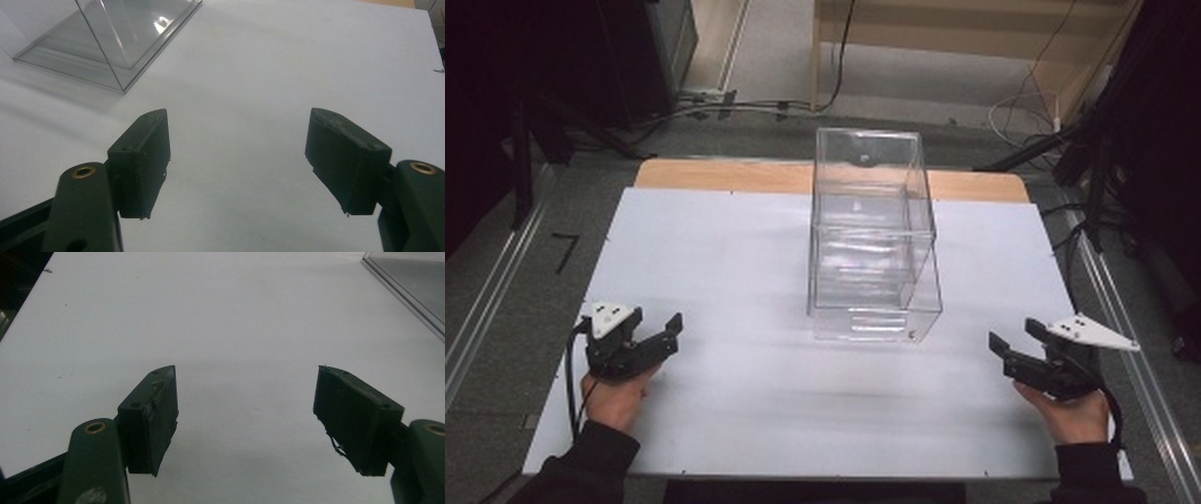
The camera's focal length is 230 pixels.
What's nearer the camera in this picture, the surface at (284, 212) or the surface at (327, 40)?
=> The surface at (284, 212)
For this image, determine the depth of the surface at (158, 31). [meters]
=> 0.281 m
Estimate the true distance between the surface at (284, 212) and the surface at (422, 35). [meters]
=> 0.293 m
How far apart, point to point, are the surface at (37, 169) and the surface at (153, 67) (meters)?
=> 0.143 m
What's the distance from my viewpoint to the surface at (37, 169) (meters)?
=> 0.184 m
